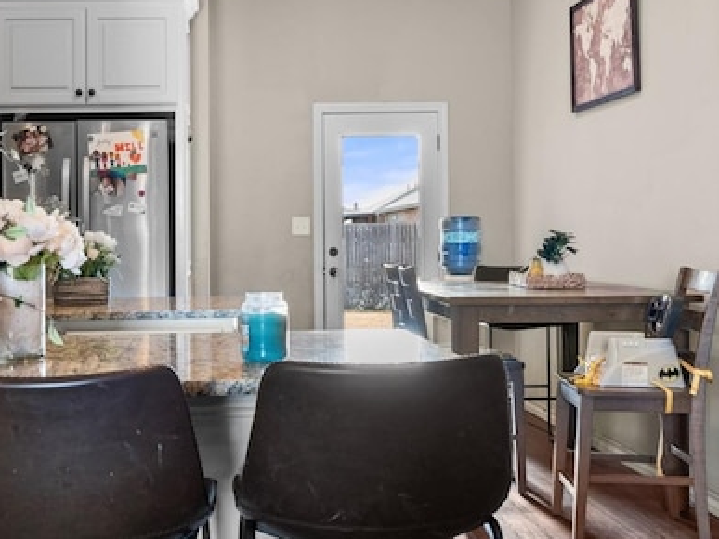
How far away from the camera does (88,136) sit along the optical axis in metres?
4.18

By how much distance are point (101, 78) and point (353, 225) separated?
2109 millimetres

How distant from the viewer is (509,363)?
12.5ft

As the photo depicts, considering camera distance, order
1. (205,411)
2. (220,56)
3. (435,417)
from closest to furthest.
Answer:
(435,417)
(205,411)
(220,56)

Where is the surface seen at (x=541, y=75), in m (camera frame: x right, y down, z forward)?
(1.13, -1.21, 5.31)

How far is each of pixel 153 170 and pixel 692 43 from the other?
2564 millimetres

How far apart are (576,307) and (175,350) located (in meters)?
2.05

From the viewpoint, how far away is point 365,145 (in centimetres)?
578

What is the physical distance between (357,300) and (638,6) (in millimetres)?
2558

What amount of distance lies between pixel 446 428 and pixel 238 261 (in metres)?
4.42

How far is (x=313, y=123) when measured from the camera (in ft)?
18.7

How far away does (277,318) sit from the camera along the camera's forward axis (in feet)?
5.48

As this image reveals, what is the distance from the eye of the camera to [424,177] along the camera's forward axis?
5.81m

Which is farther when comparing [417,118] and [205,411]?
[417,118]

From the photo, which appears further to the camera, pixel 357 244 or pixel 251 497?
pixel 357 244

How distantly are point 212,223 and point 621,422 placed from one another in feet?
9.28

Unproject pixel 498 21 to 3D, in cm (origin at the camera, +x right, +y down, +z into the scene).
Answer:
(95, -170, 581)

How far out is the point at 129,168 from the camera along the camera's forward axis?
4.19 metres

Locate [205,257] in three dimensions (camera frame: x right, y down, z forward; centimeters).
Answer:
(-92, -7, 492)

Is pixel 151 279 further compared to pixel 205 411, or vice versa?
pixel 151 279

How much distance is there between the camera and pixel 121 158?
4187 mm

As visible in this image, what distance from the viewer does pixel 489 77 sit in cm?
582

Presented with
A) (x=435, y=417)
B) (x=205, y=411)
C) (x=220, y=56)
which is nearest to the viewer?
(x=435, y=417)
